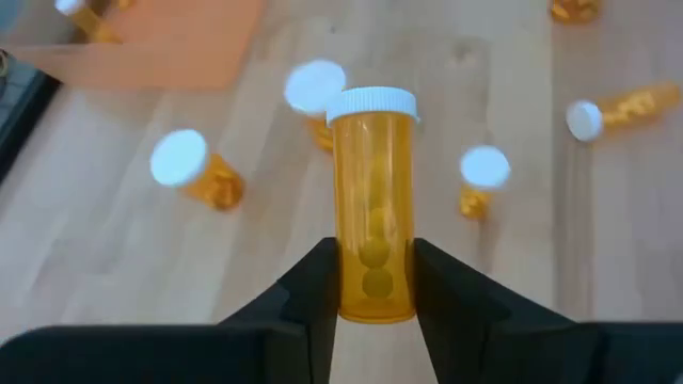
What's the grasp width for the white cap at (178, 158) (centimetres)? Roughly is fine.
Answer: 4
